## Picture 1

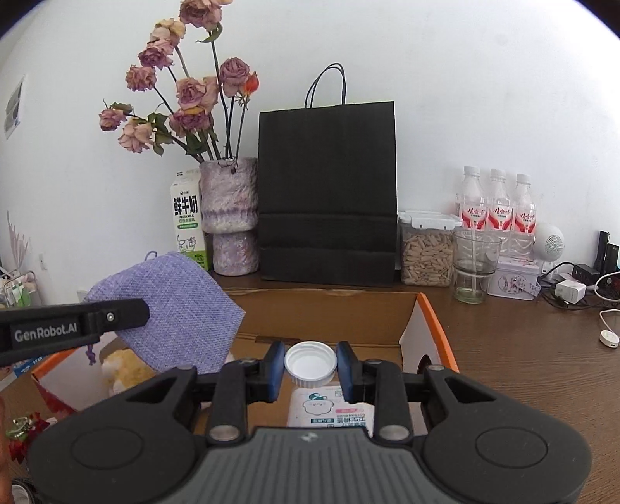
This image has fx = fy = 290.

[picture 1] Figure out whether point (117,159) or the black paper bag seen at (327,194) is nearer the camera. black paper bag seen at (327,194)
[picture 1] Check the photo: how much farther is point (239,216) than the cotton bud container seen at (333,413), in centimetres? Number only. 36.3
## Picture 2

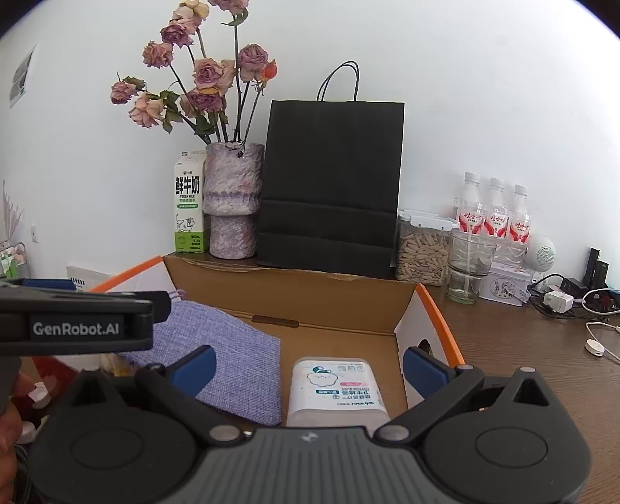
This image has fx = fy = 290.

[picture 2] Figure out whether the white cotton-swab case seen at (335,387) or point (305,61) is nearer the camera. white cotton-swab case seen at (335,387)
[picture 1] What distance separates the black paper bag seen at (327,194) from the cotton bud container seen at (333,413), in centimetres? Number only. 39.1
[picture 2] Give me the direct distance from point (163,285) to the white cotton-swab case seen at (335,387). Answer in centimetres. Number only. 26.8
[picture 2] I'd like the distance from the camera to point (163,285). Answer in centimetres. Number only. 34.0
